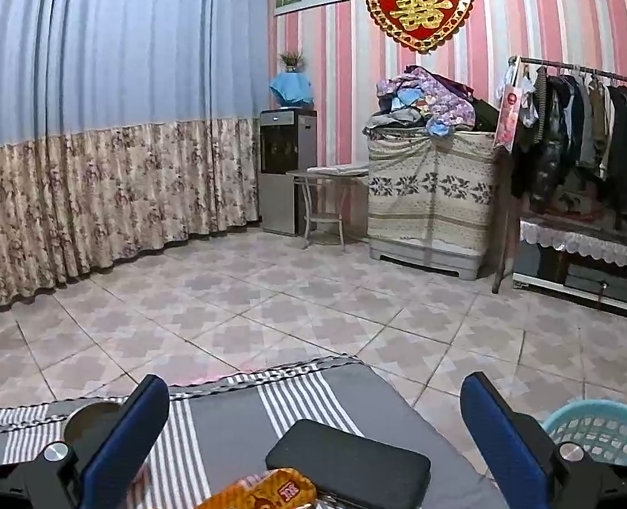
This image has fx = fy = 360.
1. Quick one: depth of the spot at pixel x=314, y=89? (Unit: m)
About 2.78 metres.
2. Quick one: depth of the spot at pixel x=289, y=279? (Unit: m)
About 2.04 metres.
3. Quick one: depth of the spot at pixel x=295, y=143? (Unit: m)
About 2.71 metres.
